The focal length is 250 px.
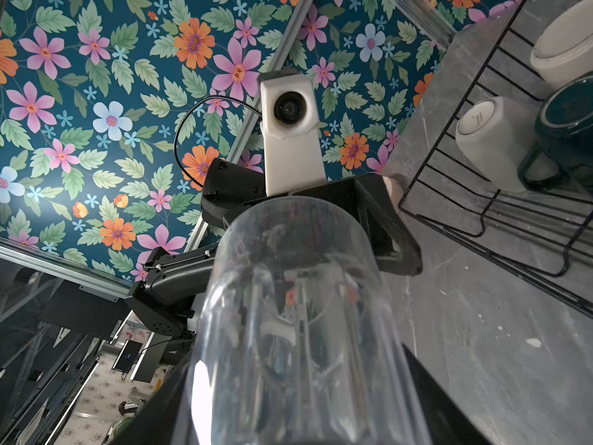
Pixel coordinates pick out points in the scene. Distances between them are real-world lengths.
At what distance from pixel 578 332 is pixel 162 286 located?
1.651 feet

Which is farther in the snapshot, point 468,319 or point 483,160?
point 468,319

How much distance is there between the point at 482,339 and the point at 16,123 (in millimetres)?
1020

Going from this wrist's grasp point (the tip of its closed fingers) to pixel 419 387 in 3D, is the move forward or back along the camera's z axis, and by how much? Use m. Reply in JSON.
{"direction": "back", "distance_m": 0.032}

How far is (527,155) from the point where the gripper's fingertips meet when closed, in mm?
339

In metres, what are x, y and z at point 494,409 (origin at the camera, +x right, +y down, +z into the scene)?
(0.233, 0.208, 0.301)

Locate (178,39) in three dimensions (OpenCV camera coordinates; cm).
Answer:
(-28.9, -42.3, 59.9)

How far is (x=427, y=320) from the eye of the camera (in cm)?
41.7

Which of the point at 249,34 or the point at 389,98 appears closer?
the point at 249,34

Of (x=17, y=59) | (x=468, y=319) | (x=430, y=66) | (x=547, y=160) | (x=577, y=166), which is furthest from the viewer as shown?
(x=430, y=66)

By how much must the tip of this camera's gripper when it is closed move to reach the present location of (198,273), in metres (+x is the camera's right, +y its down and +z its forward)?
(-0.134, 0.019, 0.253)

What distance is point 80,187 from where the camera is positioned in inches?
25.56

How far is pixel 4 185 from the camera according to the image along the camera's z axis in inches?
24.29

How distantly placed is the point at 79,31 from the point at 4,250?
535 mm

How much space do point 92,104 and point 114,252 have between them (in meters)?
0.37

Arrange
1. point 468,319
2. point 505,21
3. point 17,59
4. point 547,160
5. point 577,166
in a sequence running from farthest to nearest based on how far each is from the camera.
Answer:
point 17,59, point 505,21, point 468,319, point 547,160, point 577,166

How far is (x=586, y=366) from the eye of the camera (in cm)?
25.0

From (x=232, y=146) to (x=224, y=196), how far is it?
0.47 meters

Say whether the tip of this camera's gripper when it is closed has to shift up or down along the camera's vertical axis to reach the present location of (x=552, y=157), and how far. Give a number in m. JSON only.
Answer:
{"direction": "up", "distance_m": 0.109}

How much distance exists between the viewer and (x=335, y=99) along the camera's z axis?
0.71m

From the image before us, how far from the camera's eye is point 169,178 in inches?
26.98

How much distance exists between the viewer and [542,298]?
0.981 feet

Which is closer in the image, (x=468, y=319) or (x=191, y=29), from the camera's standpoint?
(x=468, y=319)

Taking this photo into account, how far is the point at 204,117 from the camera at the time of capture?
658 millimetres

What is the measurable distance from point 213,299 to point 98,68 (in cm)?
77.2

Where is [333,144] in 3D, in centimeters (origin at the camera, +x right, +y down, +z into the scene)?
(11.4, -22.2, 74.7)

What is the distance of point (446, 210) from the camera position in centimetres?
46.7
